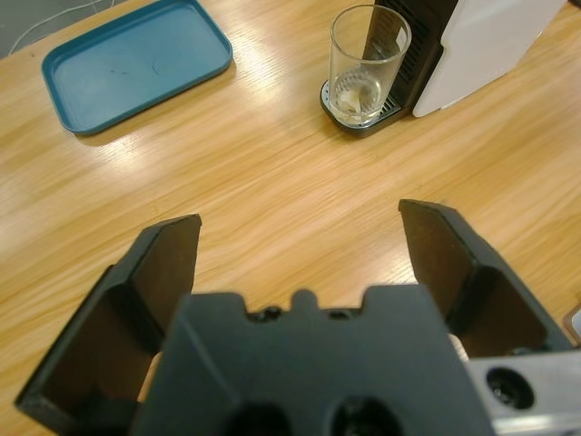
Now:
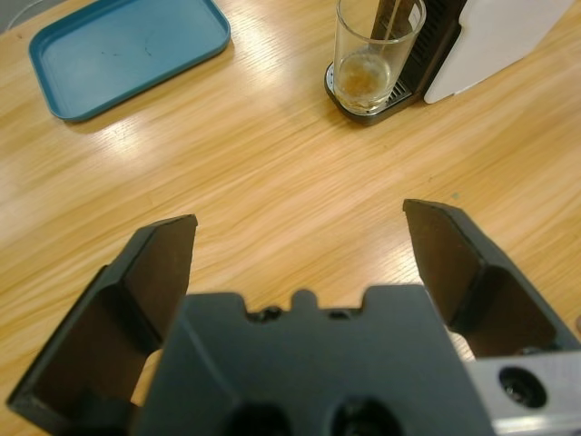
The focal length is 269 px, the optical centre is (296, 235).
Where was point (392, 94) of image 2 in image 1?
[383, 109]
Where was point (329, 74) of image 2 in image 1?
[325, 91]
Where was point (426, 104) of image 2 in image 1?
[414, 117]
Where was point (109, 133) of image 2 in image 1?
[118, 145]
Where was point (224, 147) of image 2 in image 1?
[227, 158]
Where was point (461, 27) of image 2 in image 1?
[443, 48]
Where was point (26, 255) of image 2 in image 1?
[36, 260]
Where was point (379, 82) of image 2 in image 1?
[370, 98]
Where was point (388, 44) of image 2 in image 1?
[378, 63]
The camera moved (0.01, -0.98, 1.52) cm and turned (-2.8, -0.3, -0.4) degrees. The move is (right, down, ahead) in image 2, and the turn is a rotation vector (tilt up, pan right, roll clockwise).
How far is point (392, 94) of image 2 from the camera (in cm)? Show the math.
Match in image 1: (383, 109)
Lens distortion: small
Without the rotation = (383, 109) rotated by (2.8, 0.3, 0.4) degrees = (388, 93)
Disparity in x = 388 - 392 = -4 px, too small to triangulate
Depth by eye ≈ 29.5 cm
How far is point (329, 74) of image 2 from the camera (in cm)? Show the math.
Match in image 1: (325, 91)
Lens distortion: small
Without the rotation = (325, 91) rotated by (2.8, 0.3, 0.4) degrees = (328, 74)
Disparity in x = 328 - 329 = -1 px, too small to triangulate
Depth by eye ≈ 30.0 cm
